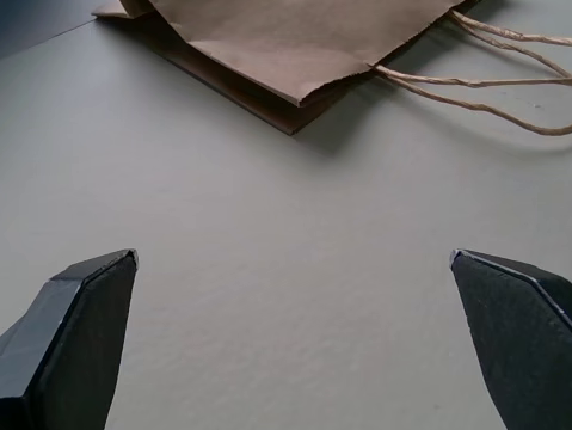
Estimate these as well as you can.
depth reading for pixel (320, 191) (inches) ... 7.7
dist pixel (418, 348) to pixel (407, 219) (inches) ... 2.1
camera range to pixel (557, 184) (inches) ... 7.9
